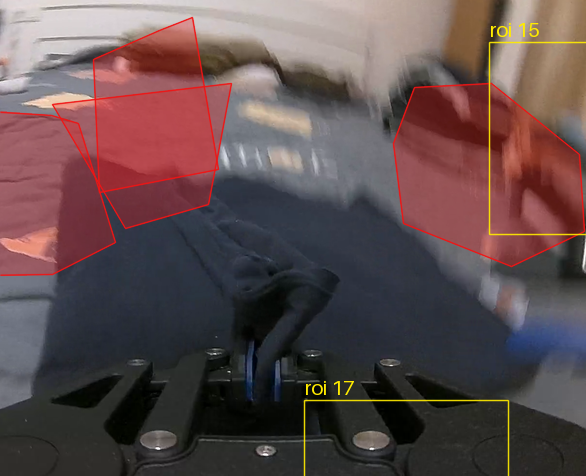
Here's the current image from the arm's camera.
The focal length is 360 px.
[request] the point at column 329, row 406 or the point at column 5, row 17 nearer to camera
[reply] It's the point at column 329, row 406.
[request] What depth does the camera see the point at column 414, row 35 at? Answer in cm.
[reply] About 185.5 centimeters.
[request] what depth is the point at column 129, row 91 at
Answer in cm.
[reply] Its depth is about 89.5 centimeters.
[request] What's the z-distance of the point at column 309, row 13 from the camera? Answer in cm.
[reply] Maybe 160.9 centimeters.
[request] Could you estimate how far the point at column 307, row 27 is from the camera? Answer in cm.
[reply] About 163.5 centimeters from the camera.
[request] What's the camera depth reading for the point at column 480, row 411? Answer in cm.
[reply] About 6.5 centimeters.
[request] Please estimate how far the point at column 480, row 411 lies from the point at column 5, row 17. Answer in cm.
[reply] 214.7 centimeters or so.
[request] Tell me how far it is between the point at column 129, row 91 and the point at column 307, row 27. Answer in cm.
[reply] 112.7 centimeters
